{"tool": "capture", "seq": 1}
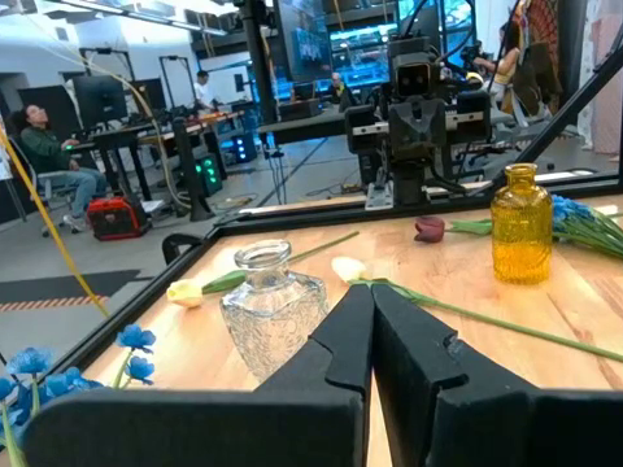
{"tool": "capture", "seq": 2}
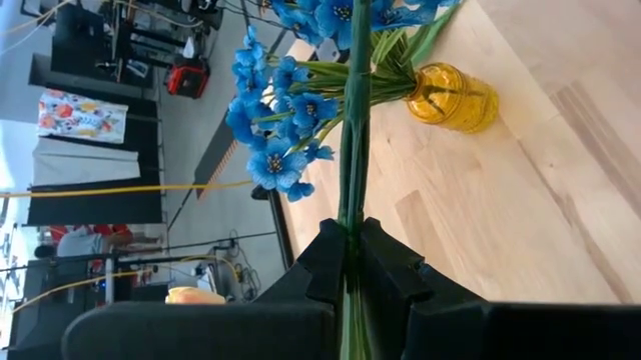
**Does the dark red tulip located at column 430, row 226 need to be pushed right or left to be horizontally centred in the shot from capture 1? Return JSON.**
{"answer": "left"}

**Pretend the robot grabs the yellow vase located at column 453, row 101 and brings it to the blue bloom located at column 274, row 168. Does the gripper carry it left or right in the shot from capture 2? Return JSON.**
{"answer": "left"}

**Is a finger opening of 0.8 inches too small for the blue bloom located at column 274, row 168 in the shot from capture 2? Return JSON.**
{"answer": true}

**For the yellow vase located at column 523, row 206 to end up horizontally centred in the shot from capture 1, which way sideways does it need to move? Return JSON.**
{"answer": "left"}

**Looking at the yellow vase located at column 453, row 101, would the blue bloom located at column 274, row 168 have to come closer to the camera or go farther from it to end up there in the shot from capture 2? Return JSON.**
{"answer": "farther"}

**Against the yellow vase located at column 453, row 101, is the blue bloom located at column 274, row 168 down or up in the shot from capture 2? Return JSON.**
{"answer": "down"}

